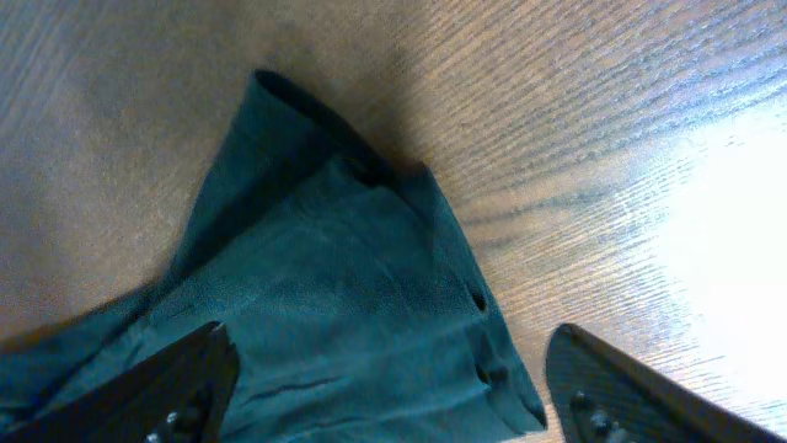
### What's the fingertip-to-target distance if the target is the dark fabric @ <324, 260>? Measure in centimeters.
The gap is 7.6 cm.

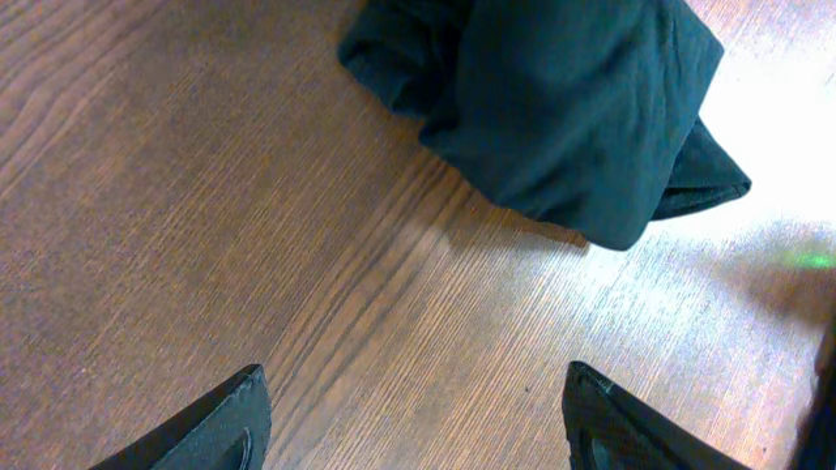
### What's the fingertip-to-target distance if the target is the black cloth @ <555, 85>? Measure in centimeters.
The gap is 14.6 cm.

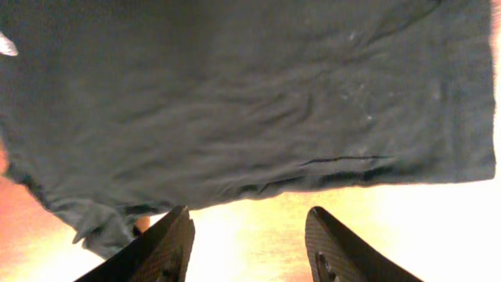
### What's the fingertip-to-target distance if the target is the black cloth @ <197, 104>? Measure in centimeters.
The gap is 17.4 cm.

